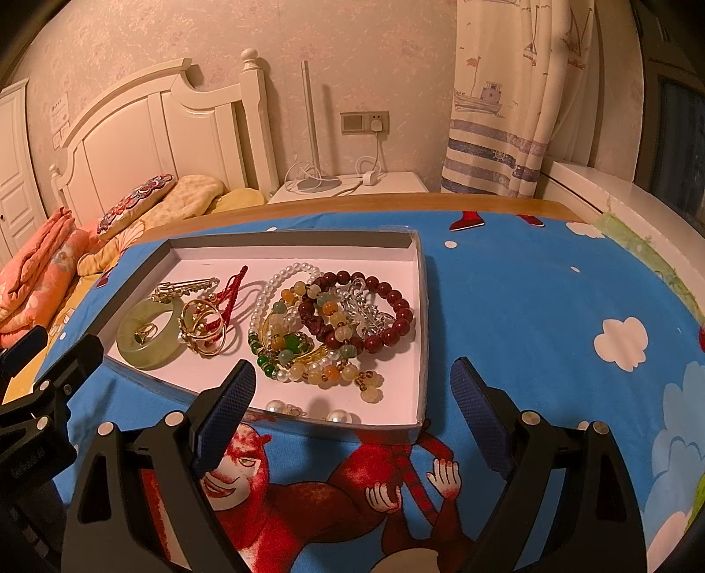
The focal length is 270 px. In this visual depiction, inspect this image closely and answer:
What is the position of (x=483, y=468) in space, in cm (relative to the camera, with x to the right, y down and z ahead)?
(6.8, 9.4, 10.9)

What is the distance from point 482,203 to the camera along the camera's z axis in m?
0.353

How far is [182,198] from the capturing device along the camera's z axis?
76.0 centimetres

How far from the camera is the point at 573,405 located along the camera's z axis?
12.2cm

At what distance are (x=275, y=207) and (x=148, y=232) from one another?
0.273 meters

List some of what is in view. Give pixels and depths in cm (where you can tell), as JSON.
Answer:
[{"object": "green jade bangle", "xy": [152, 352]}, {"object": "small gold ring", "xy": [146, 332]}, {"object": "red cord bracelet", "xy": [233, 287]}, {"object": "shallow grey box", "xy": [420, 282], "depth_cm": 18.4}]

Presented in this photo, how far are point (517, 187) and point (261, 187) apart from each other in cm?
87.1

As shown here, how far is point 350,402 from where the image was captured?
0.148 m

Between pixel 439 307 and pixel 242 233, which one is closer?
pixel 439 307

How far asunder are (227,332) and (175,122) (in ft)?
3.564

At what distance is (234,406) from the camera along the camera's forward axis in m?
0.086

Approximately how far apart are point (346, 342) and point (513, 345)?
0.119 m

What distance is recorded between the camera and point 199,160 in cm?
87.5

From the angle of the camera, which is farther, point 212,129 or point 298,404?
point 212,129

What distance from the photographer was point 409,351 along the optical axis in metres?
0.170

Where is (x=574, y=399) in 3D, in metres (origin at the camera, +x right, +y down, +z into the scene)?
(0.146, 0.072, 0.125)

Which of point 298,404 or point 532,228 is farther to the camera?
point 532,228

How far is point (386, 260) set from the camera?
0.247m
